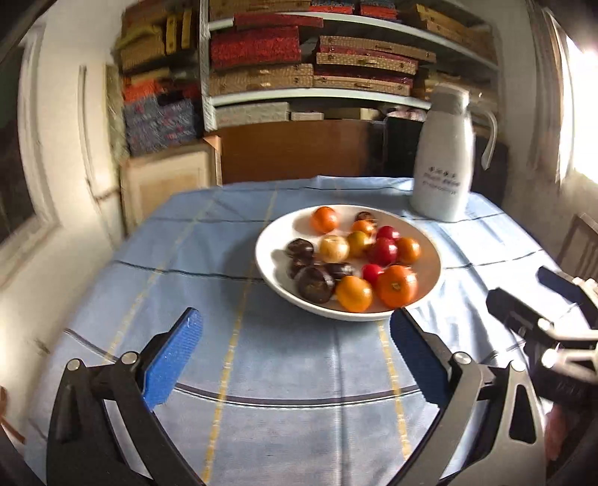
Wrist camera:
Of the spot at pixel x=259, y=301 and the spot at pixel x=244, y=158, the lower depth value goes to the spot at pixel x=259, y=301.
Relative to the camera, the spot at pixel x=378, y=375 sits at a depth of 184 millimetres.
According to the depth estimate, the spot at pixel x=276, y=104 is 1044 millimetres from the camera.
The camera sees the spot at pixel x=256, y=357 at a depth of 209 millimetres.
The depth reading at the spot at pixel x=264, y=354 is 211 millimetres.
